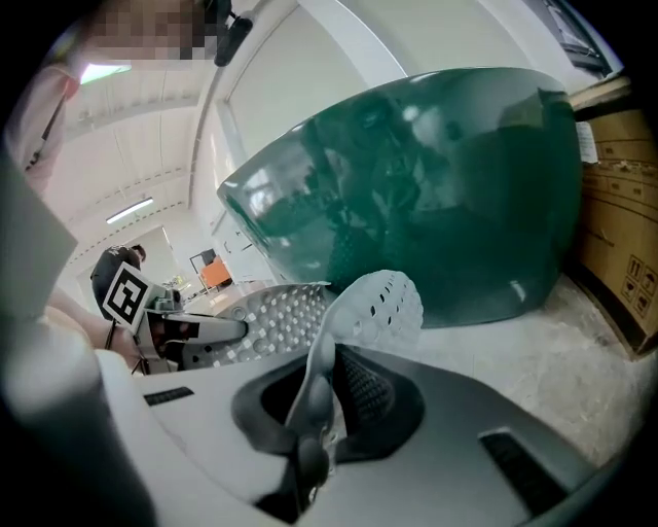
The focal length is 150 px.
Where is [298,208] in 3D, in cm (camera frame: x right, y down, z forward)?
(-7.4, -13.5, 33.6)

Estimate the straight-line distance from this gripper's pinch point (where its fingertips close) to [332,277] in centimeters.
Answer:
31.7

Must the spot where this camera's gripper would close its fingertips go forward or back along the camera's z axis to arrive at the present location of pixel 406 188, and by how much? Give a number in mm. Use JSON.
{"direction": "forward", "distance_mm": 118}

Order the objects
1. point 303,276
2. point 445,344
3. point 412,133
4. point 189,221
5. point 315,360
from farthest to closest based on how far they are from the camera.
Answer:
point 189,221
point 303,276
point 445,344
point 412,133
point 315,360

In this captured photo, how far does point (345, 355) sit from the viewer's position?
83mm

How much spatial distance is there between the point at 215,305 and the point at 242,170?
217.8 centimetres

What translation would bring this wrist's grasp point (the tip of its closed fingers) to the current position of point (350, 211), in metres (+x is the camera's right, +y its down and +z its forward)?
(0.043, -0.163, 0.184)

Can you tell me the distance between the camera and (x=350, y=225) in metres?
0.31

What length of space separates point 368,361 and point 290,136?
360 millimetres

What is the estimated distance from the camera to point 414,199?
0.23m

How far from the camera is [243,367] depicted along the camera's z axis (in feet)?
0.20

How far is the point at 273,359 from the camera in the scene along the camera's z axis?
0.248 ft

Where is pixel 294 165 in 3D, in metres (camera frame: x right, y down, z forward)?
(-0.074, -0.207, 0.276)

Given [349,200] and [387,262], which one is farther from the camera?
[387,262]

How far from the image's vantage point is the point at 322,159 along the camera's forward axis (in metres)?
0.25

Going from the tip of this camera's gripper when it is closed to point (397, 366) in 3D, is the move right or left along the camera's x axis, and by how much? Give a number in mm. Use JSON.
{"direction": "right", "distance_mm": 39}

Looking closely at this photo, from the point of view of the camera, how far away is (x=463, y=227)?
0.21 metres

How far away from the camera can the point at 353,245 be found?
0.33m

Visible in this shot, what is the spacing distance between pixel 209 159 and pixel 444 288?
319.1 centimetres

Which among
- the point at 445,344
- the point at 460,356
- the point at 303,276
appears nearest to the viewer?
the point at 460,356

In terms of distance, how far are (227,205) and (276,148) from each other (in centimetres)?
28.9

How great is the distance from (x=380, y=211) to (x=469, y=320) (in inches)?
14.05

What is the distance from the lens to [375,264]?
0.34 metres

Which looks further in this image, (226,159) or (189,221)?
(189,221)

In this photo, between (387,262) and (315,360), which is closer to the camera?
(315,360)

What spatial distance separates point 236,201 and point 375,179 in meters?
0.40

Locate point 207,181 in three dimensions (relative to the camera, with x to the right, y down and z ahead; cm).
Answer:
(-224.8, -156.7, 216.3)
